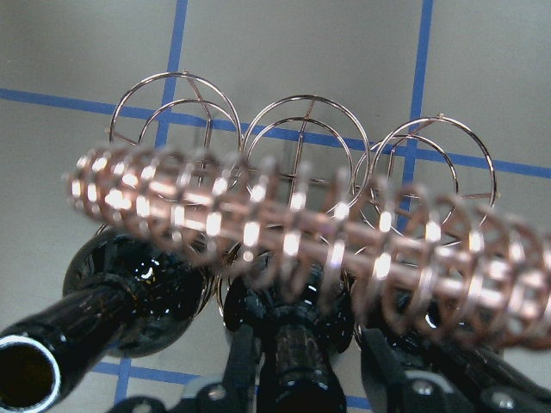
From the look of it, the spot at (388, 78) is 0.380 meters from the camera.
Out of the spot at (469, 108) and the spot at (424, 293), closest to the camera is the spot at (424, 293).
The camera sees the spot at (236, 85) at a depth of 0.377 meters.
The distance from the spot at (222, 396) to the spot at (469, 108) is 0.365 meters.
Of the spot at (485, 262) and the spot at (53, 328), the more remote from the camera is the spot at (53, 328).
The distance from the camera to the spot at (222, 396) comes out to 0.109 meters.
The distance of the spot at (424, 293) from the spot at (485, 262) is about 0.010 meters.
